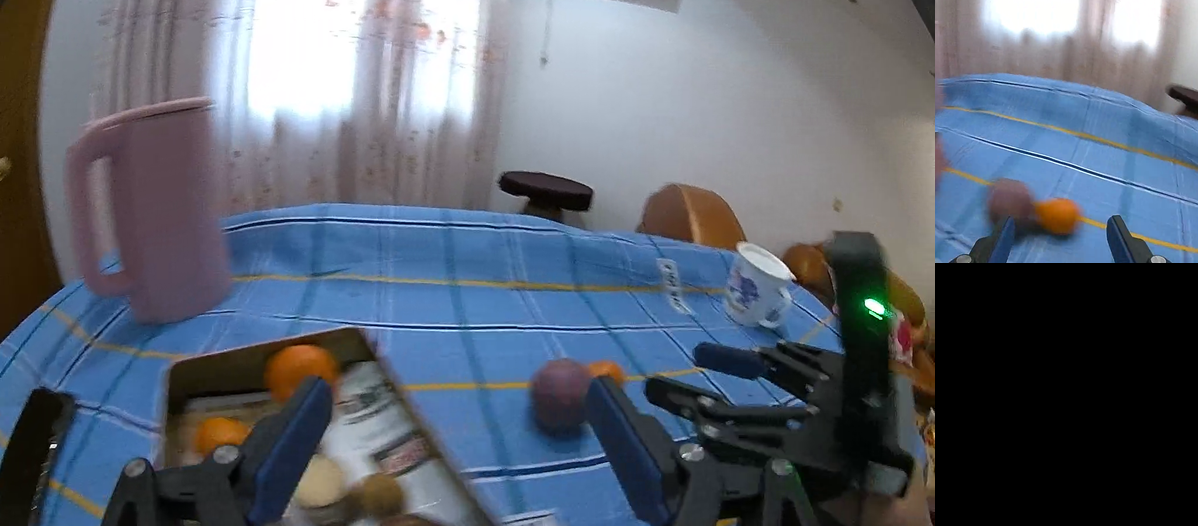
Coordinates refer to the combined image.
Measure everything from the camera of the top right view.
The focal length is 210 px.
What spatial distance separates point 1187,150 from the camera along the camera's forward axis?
30.1 centimetres

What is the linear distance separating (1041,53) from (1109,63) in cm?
62.1

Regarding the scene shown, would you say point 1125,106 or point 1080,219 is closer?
point 1080,219

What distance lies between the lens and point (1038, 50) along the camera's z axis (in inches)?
47.66

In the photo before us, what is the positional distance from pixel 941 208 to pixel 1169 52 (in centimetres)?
245.6

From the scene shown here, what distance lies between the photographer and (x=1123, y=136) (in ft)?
1.094

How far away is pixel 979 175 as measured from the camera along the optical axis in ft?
0.794

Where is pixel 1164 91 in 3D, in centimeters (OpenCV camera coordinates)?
(116.8, -51.6, 228.4)

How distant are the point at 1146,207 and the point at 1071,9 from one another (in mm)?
1351

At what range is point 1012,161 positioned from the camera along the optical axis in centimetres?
27.5

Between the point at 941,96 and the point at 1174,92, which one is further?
the point at 1174,92

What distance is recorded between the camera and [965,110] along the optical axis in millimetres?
410

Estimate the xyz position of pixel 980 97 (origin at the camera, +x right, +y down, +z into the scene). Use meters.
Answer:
(-0.186, -0.079, 0.424)

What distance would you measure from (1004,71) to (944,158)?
97.0cm

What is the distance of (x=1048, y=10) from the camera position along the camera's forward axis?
3.694 ft

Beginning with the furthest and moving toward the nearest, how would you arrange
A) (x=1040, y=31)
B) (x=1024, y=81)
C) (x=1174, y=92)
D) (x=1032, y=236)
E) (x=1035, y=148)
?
1. (x=1174, y=92)
2. (x=1040, y=31)
3. (x=1024, y=81)
4. (x=1035, y=148)
5. (x=1032, y=236)

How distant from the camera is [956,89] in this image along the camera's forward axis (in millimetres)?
462
